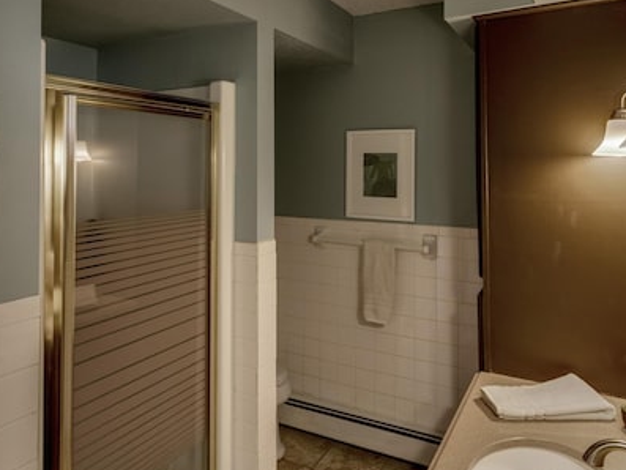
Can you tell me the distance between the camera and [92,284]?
1448mm

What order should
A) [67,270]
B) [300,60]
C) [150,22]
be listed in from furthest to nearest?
[300,60] > [150,22] > [67,270]

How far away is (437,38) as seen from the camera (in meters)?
2.59

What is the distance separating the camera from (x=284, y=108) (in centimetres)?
303

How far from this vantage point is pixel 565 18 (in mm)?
1875

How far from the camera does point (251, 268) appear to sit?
202cm

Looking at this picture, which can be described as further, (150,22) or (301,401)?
(301,401)

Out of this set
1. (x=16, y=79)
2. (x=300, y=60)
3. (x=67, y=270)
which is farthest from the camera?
(x=300, y=60)

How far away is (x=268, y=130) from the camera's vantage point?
6.71 feet

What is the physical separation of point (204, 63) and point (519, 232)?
1.42 m

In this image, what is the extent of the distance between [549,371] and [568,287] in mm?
321

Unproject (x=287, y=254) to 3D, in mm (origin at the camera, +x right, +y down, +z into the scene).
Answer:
(-160, 118, 3099)

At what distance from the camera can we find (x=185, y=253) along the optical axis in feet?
6.05

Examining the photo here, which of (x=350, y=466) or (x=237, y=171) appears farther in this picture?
(x=350, y=466)

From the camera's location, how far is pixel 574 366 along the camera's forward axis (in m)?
1.93

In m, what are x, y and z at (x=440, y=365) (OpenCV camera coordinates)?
(0.66, 0.67, 2.71)

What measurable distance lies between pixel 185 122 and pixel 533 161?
1.30 metres

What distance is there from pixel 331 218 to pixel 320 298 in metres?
0.48

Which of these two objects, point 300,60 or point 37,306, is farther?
point 300,60

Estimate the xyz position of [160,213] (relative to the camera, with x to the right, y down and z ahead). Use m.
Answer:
(-0.53, -0.07, 1.73)

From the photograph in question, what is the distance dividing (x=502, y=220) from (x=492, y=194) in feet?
0.34

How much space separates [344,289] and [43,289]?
1873 millimetres

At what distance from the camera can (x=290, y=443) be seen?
296 cm
